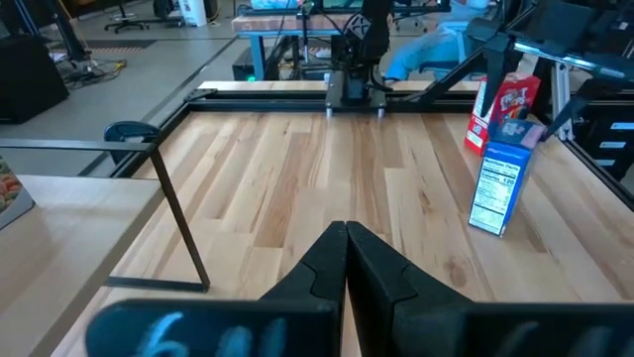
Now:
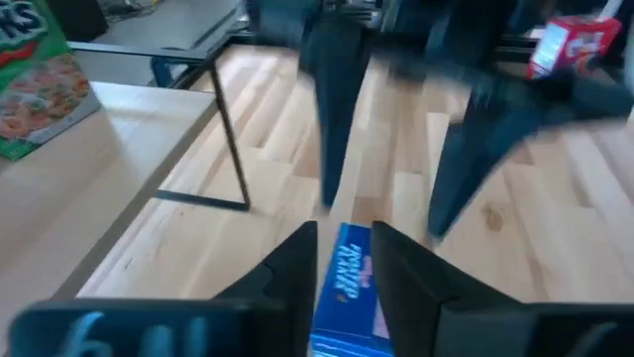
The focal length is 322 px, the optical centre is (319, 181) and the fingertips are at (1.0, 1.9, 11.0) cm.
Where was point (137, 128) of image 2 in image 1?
[74, 226]
